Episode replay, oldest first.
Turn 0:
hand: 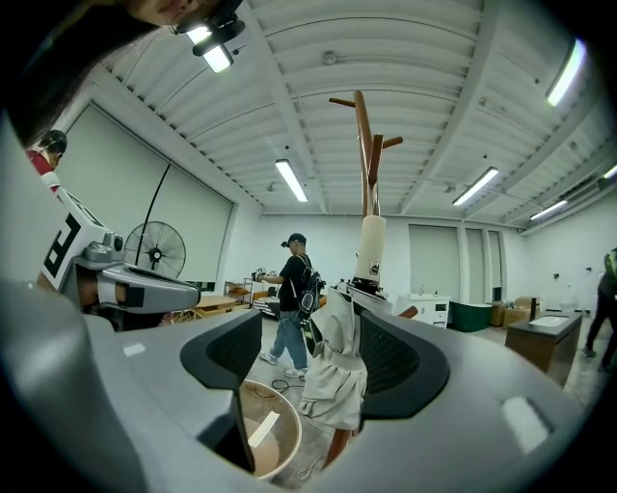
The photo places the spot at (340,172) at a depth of 2.40 m.
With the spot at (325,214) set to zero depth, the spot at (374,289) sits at -3.51 m.
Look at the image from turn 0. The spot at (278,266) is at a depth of 3.72 m.
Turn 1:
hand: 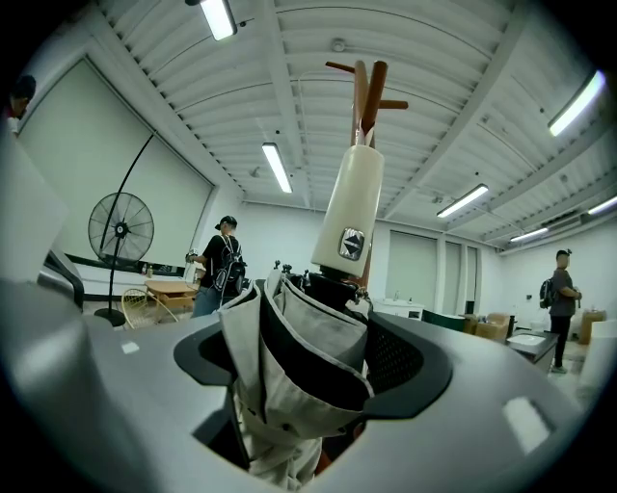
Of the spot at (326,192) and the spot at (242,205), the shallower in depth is the spot at (326,192).
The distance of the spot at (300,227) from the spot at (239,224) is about 1.65 m.
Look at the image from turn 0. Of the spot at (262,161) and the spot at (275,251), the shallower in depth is the spot at (262,161).
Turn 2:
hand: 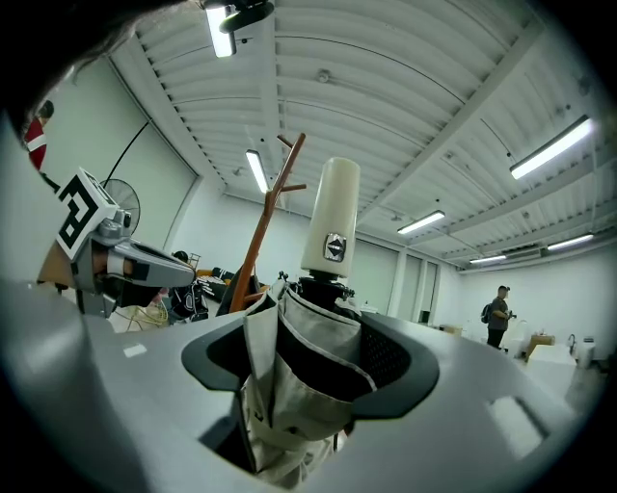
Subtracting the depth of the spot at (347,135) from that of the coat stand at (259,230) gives -1.10 m.
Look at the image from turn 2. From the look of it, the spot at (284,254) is 3.66 m from the camera.
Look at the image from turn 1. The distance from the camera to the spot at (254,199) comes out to 3.73 m.
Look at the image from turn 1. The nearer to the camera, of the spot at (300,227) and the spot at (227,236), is the spot at (227,236).
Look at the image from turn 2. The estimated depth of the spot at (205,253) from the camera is 3.39 m.
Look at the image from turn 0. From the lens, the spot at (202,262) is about 2.59 m away.
